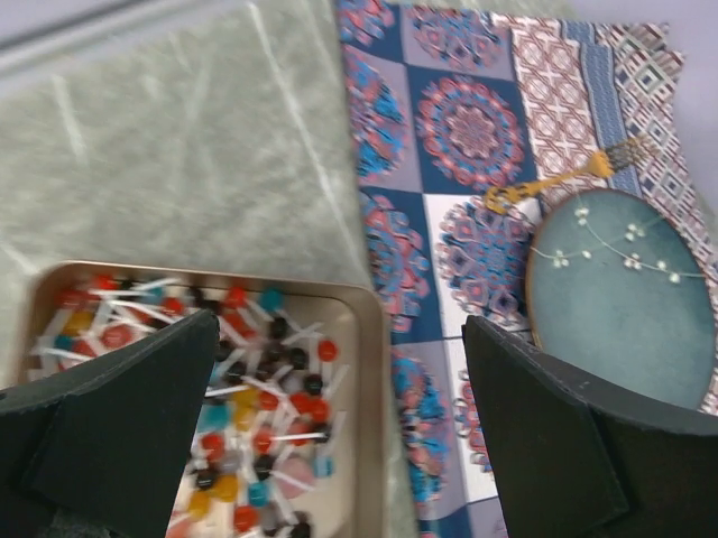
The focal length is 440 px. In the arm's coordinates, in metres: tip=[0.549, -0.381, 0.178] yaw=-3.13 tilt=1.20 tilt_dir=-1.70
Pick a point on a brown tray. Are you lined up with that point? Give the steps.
Brown tray: at (350, 311)
Going straight down, the gripper lands at: (273, 360)
Gap right in the picture: about 0.051 m
Gap up in the picture: about 0.036 m
Picture right, in the arm's axes = (cos(yaw), sin(yaw)) = (cos(-3.13), sin(-3.13)) = (-1.000, -0.012)
Picture up, in the arm's axes = (-sin(yaw), cos(yaw)) = (0.012, -1.000)
Move = gap right * picture right + gap up * picture up = 0.051 * (-1.000, -0.012) + 0.036 * (0.012, -1.000) = (-0.051, -0.037) m
Target = tip + move = (0.549, -0.381) + (-0.051, -0.037) = (0.498, -0.418) m
Length of the move = sqrt((-0.051)^2 + (-0.037)^2) = 0.063 m
Lined up (within 0.02 m)? 0.063 >= 0.02, so no
